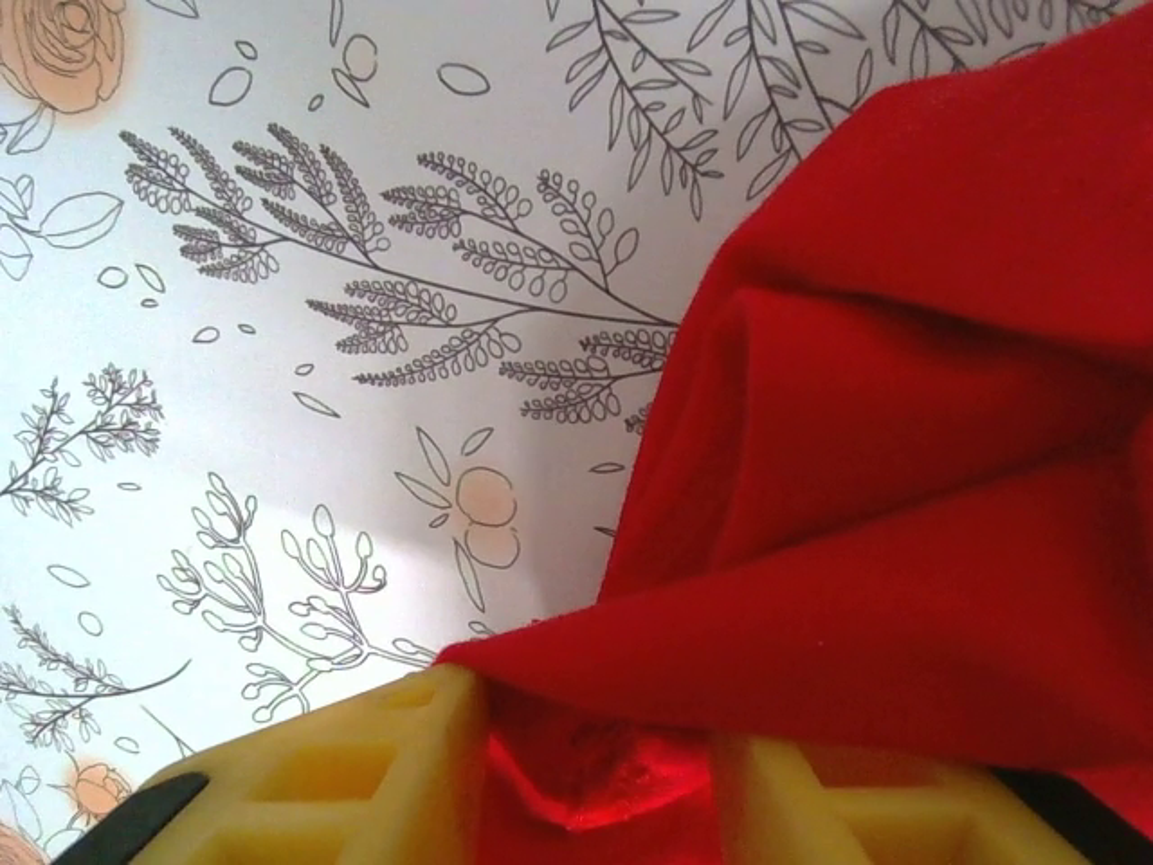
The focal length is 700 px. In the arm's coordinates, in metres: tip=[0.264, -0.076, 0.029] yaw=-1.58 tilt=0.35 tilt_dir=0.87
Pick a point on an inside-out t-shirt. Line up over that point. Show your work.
Inside-out t-shirt: at (901, 453)
Where the gripper would land: (596, 690)
Error right in the picture ~ 0.034 m
Error up in the picture ~ 0.037 m
Picture right, in the arm's axes = (cos(yaw), sin(yaw)) = (cos(-1.58), sin(-1.58)) = (-0.009, -1.000)
Picture up, in the arm's axes = (-sin(yaw), cos(yaw)) = (1.000, -0.009)
Move = error right * picture right + error up * picture up = 0.034 * (-0.009, -1.000) + 0.037 * (1.000, -0.009) = (0.037, -0.034) m
New position = tip + move = (0.264, -0.076) + (0.037, -0.034) = (0.301, -0.110) m
Length of the move = sqrt(0.037**2 + (-0.034)**2) = 0.050 m
Lined up before the move (within 0.02 m)? 0.050 >= 0.02, so no
